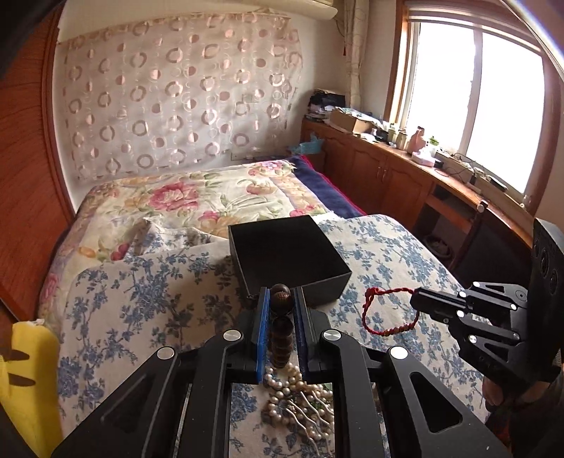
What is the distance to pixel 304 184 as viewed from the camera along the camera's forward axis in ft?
4.062

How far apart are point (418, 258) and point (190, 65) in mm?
2035

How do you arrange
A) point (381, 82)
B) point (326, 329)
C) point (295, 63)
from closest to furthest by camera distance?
point (326, 329), point (381, 82), point (295, 63)

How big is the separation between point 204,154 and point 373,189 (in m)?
1.529

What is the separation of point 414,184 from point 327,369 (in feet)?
4.754

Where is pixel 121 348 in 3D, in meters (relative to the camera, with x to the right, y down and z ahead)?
(-0.196, 0.133, 0.187)

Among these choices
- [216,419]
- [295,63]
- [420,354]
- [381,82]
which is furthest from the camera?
[295,63]

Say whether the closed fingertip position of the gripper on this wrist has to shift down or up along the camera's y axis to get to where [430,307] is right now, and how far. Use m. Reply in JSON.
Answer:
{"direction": "down", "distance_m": 0.022}

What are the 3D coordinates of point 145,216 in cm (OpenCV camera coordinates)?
(-63.6, -11.1, 86.7)

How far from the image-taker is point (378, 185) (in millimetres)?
1457

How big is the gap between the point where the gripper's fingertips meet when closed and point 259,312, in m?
0.038

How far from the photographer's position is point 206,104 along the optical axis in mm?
1562

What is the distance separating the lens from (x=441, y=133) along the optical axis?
1.257m

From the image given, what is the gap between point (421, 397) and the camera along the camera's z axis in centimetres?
4.6

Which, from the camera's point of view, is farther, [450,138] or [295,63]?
[295,63]

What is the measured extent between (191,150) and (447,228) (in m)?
2.293

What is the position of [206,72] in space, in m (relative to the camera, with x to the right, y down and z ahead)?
(-0.648, -1.436, 1.364)

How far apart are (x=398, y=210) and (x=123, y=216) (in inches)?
65.05

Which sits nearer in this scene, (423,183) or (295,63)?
(423,183)

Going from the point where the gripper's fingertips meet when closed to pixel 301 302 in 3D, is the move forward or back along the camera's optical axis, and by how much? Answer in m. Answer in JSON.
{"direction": "back", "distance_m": 0.028}

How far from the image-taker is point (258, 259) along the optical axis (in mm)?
324

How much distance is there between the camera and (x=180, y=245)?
713 mm

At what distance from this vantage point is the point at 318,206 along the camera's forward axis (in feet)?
3.432

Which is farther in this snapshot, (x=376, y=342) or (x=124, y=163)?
(x=124, y=163)

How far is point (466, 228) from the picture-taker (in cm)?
89.0

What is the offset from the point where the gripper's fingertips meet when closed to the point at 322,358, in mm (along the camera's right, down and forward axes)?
(15, 8, -62)

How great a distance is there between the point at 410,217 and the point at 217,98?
1.839 meters
